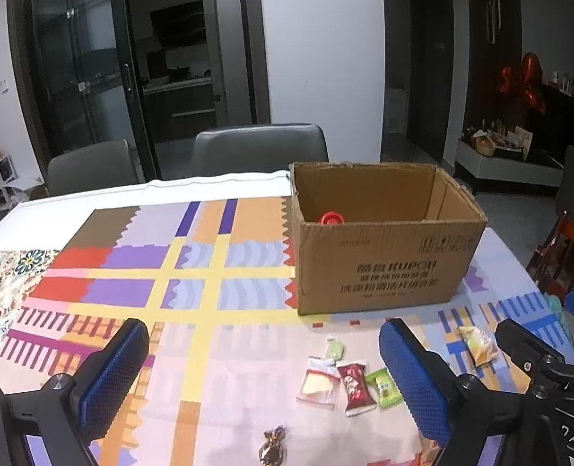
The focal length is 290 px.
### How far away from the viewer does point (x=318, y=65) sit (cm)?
125 centimeters

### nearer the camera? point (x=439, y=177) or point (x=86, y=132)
Point (x=439, y=177)

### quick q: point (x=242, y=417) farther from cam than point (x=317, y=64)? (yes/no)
No

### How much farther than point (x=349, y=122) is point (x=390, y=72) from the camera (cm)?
173 centimeters

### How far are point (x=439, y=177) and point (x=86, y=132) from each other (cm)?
189 centimeters

